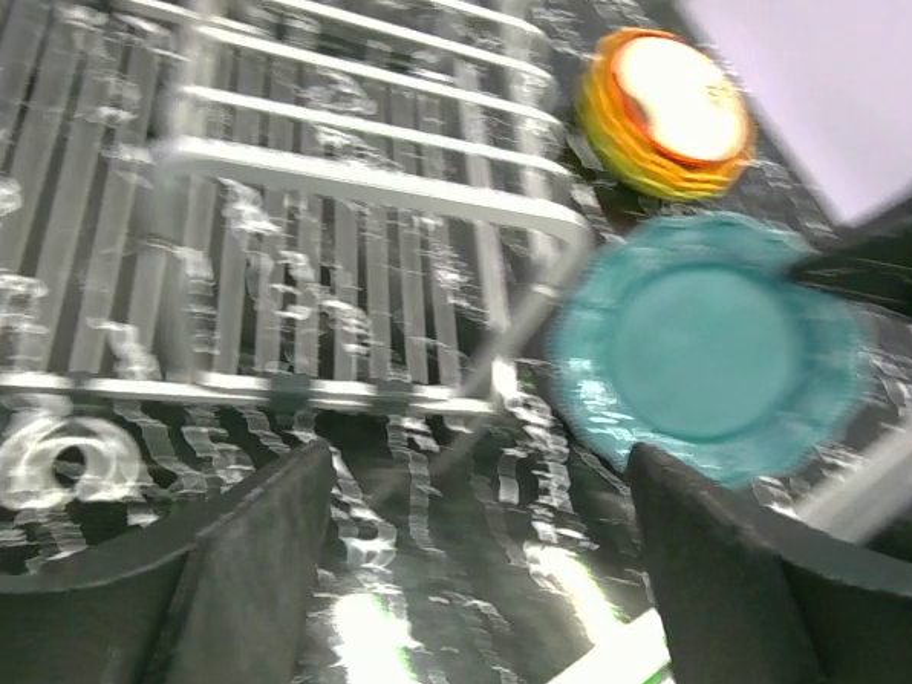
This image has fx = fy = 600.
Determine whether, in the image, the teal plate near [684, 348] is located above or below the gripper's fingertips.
above
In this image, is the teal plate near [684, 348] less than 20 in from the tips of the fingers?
yes
